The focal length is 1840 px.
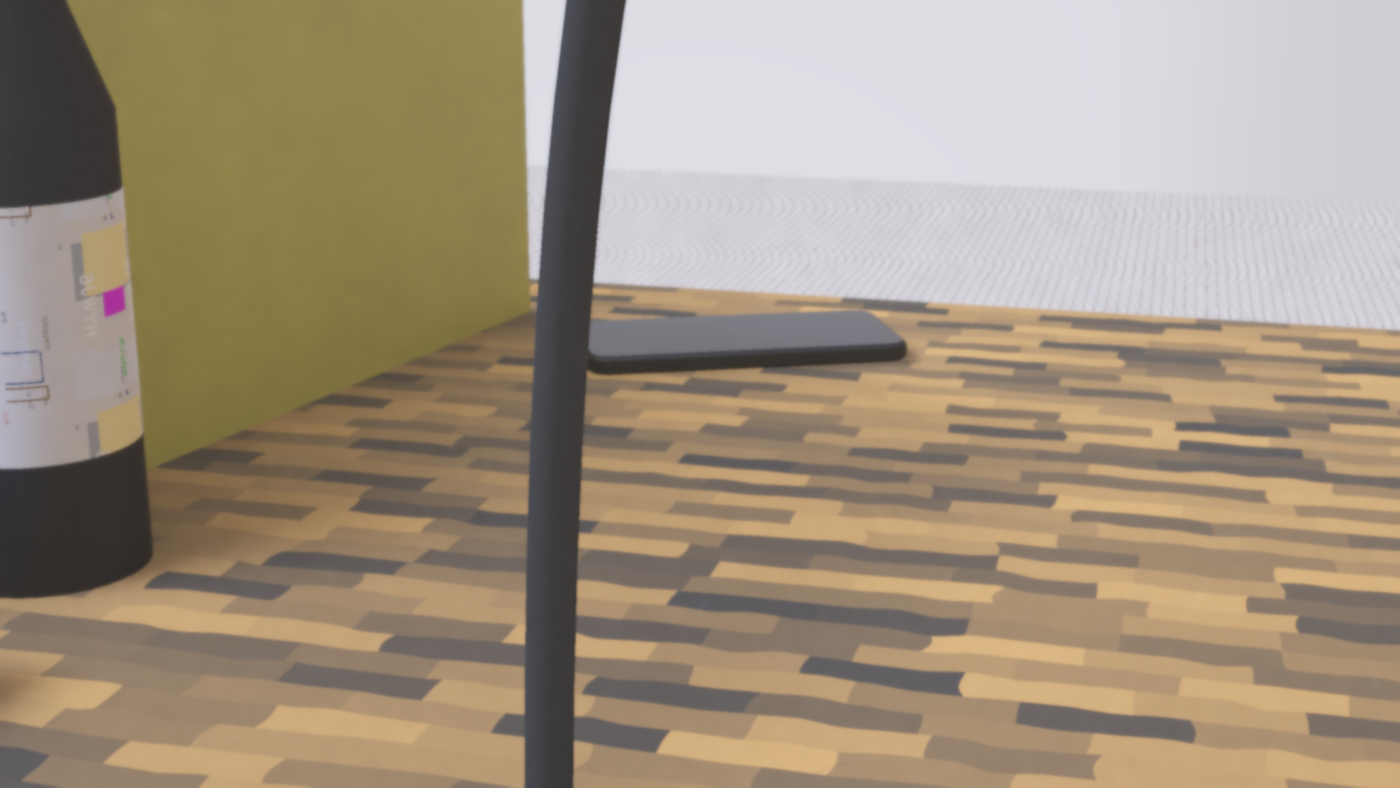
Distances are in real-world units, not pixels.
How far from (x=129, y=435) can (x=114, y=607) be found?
0.171 ft

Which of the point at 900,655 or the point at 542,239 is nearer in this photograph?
the point at 542,239

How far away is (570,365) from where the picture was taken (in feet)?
0.92

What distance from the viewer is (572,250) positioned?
0.893ft

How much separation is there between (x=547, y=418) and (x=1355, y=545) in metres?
0.38

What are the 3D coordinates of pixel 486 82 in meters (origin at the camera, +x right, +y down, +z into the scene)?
(-0.096, -0.140, 0.827)

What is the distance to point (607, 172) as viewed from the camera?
5332 millimetres

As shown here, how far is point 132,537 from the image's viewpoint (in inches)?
21.76

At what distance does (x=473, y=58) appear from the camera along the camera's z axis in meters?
0.81

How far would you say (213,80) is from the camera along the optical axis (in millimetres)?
659

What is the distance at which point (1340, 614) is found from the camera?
0.53 meters

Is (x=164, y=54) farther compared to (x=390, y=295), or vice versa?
(x=390, y=295)

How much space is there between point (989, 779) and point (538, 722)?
163mm

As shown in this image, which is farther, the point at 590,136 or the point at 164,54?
the point at 164,54

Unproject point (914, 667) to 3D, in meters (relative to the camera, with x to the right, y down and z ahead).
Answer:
(0.057, 0.073, 0.491)

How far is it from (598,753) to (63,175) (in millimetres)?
223

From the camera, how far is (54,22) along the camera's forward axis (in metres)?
0.51
